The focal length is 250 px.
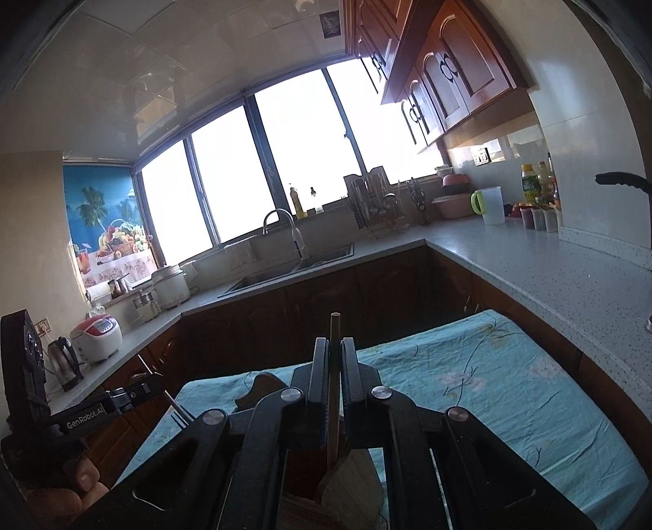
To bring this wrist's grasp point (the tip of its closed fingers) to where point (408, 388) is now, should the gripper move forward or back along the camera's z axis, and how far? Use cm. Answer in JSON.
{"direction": "forward", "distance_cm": 22.4}

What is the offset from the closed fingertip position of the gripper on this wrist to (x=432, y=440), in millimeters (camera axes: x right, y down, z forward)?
(31, 14, -66)

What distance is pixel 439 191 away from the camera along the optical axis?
4.625ft

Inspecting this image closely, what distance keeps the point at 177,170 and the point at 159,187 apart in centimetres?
26.2

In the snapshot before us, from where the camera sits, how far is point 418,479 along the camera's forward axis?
0.04 metres

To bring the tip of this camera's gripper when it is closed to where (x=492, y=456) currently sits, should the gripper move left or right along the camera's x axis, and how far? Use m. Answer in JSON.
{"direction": "right", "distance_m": 0.045}

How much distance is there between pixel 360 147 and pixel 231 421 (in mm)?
1910

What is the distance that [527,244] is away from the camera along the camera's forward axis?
0.58 meters

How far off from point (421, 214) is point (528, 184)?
71.6 cm

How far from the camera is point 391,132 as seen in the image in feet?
5.25

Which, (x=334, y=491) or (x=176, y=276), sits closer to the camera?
(x=334, y=491)

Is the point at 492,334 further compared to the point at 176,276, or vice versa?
the point at 176,276

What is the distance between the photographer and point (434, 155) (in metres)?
1.60

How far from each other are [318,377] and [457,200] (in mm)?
1457

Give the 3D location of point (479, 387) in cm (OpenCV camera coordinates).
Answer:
(21.4, 15.5, 29.4)

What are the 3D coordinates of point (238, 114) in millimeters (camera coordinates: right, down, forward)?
(-767, -1372, 1649)

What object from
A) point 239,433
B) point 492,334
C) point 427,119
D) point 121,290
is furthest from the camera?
point 121,290

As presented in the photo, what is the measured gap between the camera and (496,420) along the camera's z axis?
0.739 ft

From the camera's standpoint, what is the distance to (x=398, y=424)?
0.206 ft

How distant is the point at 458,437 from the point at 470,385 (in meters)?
0.32

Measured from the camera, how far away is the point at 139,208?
5.956 feet

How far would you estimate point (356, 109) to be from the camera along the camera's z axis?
5.193ft

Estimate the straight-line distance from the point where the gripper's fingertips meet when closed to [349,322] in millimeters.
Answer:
1122

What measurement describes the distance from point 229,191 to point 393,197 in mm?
1305

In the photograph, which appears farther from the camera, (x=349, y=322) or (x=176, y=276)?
(x=176, y=276)

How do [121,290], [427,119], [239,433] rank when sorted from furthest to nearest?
[121,290]
[427,119]
[239,433]

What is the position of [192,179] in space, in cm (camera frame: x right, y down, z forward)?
(-120.4, -86.9, 181.1)
